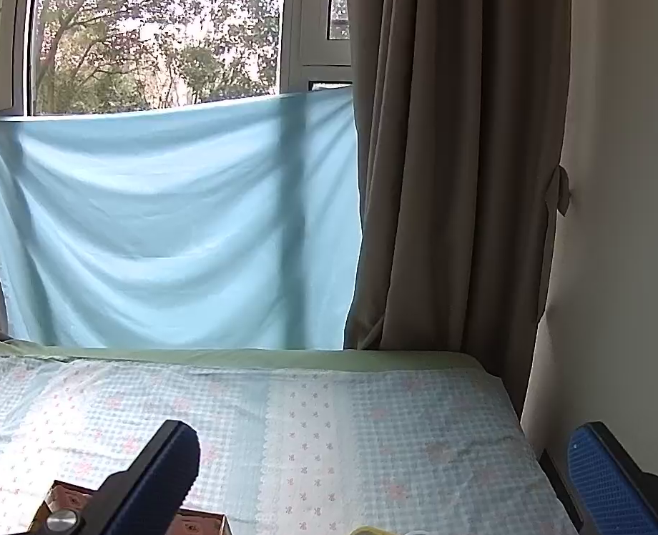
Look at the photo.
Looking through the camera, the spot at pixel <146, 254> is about 123.5 centimetres away.
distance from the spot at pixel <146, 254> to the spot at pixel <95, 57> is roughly 63.0 centimetres
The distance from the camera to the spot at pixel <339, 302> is 129.0 centimetres.
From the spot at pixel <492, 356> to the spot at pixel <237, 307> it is 74.3 centimetres.
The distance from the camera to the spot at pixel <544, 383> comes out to 98.4 centimetres.
